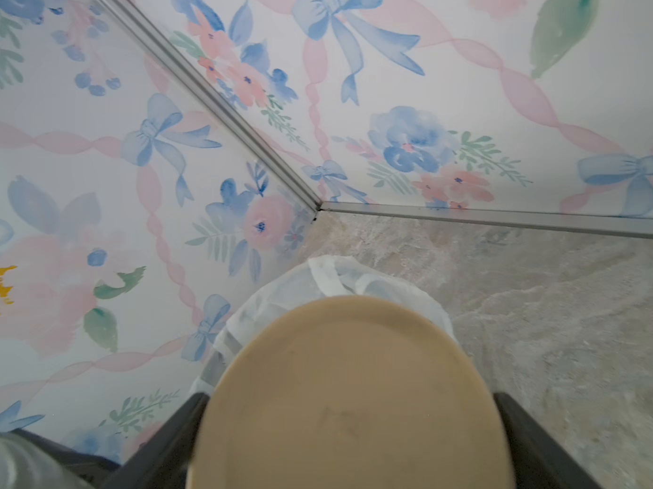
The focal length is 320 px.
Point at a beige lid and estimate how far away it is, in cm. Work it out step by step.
Pixel: (350, 419)
Edges: (208, 404), (494, 404)
Span in pixels = 494 - 208 = 286 px
Physical span ≈ 7.3 cm
Distance = focal length × physical span / span in pixels = 320 × 7.3 / 286 = 8.2 cm
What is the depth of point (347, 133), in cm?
59.0
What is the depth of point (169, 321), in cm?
66.9
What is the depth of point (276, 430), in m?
0.078
